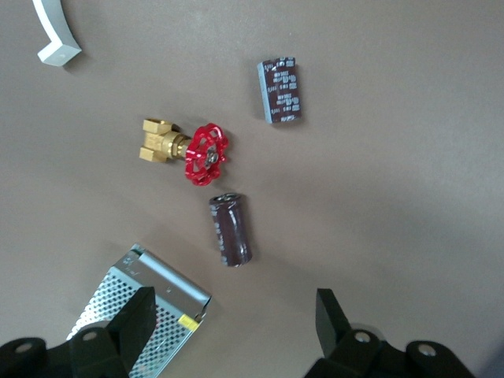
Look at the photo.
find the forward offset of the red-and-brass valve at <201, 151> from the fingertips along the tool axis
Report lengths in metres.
0.079 metres
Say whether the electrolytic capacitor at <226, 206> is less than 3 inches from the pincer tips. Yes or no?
No
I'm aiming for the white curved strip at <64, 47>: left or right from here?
Left
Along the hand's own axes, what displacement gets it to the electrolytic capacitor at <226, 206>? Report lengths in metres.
0.014 metres to the left, 0.041 metres up and 0.103 metres forward
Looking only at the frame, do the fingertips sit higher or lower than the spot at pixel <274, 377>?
Higher
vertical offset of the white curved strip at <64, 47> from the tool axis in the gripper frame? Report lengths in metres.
0.174 metres up
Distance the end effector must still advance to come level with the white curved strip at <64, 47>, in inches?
4.0 inches
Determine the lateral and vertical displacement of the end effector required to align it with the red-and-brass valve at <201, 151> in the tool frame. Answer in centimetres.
3.0 centimetres to the left and 8.7 centimetres up
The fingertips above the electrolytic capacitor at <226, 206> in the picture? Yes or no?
No
